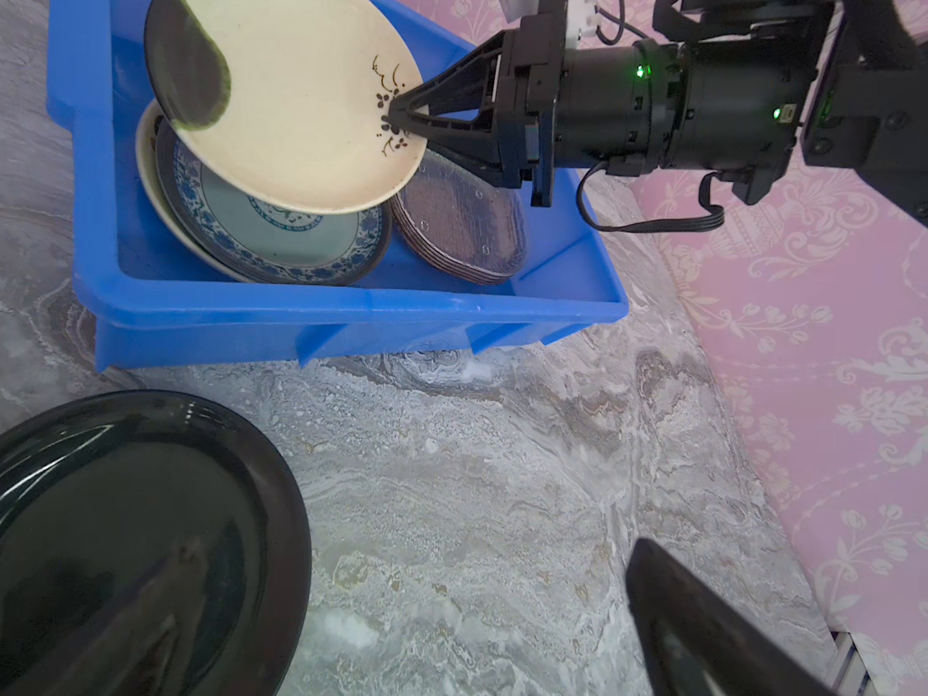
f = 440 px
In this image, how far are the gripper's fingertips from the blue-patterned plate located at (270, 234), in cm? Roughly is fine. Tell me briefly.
Around 23 cm to the blue-patterned plate located at (270, 234).
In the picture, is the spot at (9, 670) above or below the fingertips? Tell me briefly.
In the picture, the spot at (9, 670) is below the fingertips.
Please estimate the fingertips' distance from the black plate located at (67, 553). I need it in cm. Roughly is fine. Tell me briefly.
Close to 16 cm.
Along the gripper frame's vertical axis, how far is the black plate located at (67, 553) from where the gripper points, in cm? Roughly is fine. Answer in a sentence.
The up/down offset of the black plate located at (67, 553) from the tool axis, in the tool frame, is 7 cm down.
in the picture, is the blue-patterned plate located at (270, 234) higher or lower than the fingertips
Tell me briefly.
In the picture, the blue-patterned plate located at (270, 234) appears higher than the fingertips.
